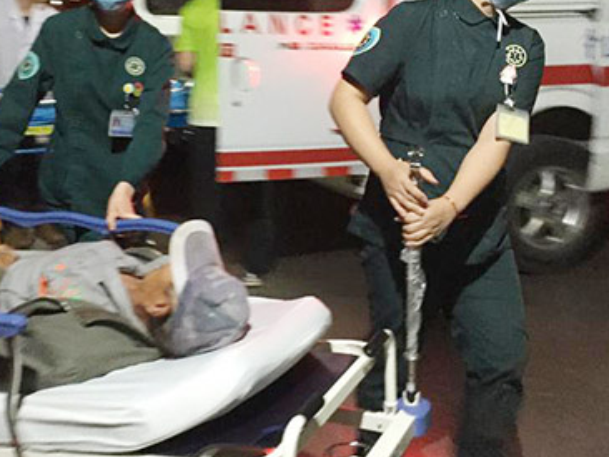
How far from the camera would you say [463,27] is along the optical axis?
282cm

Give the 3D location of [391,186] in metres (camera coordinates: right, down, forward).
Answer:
(0.25, -0.12, 2.71)

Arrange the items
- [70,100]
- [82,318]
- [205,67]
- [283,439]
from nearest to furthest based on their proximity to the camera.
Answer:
1. [283,439]
2. [82,318]
3. [70,100]
4. [205,67]

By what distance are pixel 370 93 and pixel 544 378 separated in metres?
2.25

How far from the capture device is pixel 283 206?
795cm

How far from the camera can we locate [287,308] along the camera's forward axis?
2.82m

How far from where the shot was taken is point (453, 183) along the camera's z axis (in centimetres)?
278

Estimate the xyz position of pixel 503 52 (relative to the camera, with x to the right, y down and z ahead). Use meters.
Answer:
(0.58, -0.52, 2.82)

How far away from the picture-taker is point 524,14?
5.49 m

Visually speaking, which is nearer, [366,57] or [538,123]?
[366,57]

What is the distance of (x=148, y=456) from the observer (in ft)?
7.39

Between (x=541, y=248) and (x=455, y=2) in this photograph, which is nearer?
(x=455, y=2)

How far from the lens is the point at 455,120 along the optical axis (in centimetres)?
283

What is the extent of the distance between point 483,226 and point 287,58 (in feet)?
8.30

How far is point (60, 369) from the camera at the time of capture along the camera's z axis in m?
2.45

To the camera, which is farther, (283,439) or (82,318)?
(82,318)

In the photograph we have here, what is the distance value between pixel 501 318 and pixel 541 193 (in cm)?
316

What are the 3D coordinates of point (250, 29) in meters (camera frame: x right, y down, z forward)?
(-0.29, -1.09, 5.14)

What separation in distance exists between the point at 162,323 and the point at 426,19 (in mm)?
1182

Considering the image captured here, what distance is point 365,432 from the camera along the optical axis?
114 inches

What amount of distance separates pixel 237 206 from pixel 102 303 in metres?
4.00

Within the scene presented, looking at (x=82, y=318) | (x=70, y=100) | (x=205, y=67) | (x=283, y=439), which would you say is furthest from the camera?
(x=205, y=67)

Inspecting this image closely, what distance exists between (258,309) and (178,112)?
121 inches
